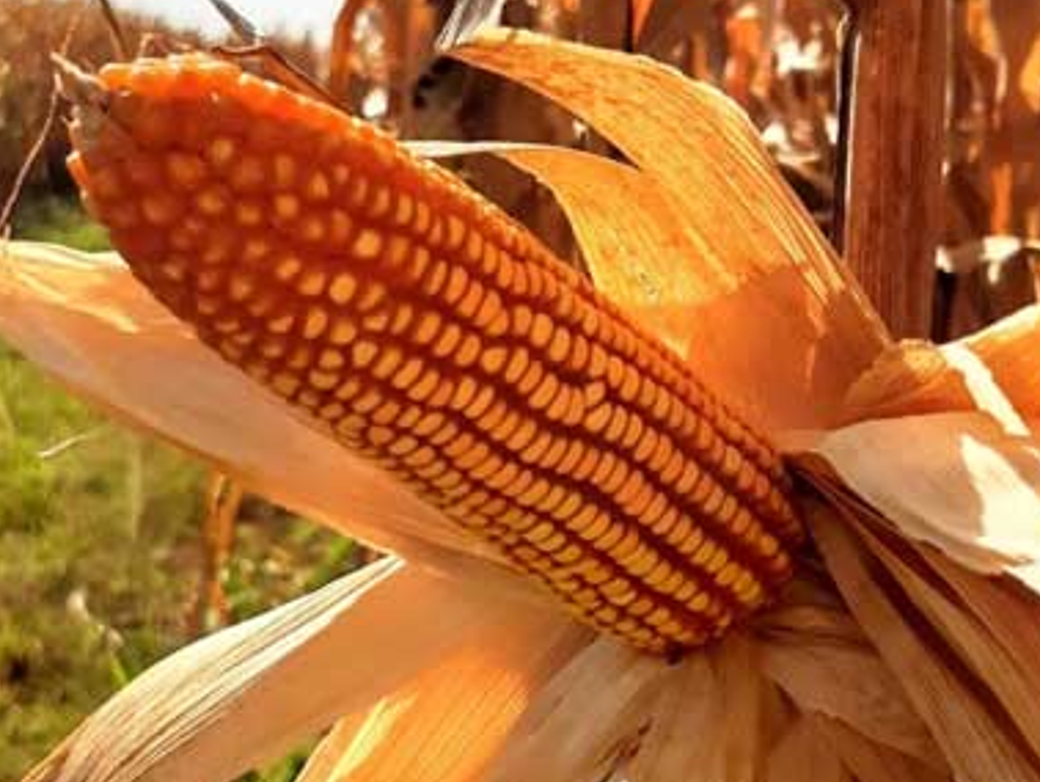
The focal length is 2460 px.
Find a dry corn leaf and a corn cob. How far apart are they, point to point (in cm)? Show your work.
Dry corn leaf: pixel (716, 221), depth ≈ 53.7 cm
Corn cob: pixel (438, 342), depth ≈ 46.6 cm
Gap across the image ≈ 6.1 cm
Depth gap = 53.7 - 46.6 = 7.1 cm
Distance = √(gap across the image² + depth gap²) = √(6.1² + 7.1²) = 9.4 cm
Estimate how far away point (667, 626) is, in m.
0.517
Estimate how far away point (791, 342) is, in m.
0.540
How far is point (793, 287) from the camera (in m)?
0.533
